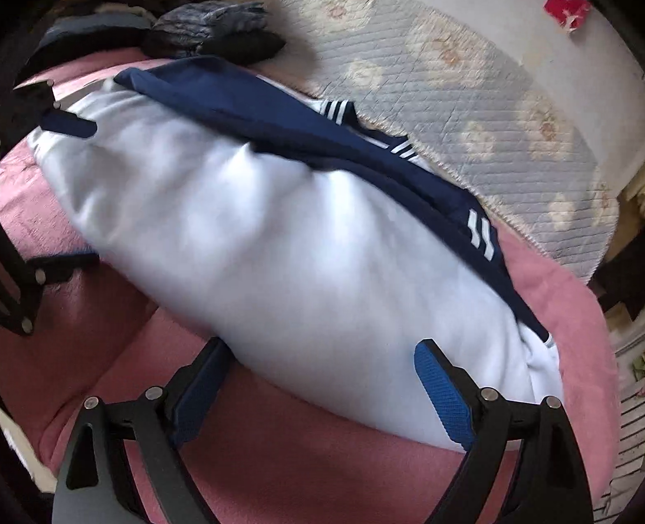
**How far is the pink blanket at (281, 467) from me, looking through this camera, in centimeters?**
7.8 cm

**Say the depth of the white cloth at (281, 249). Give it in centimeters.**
12.0 cm

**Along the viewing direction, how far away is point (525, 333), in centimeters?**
14.9 cm

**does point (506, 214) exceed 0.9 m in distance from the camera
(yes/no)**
no

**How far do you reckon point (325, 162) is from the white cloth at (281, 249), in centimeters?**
9.9 cm

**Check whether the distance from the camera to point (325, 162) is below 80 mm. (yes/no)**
no

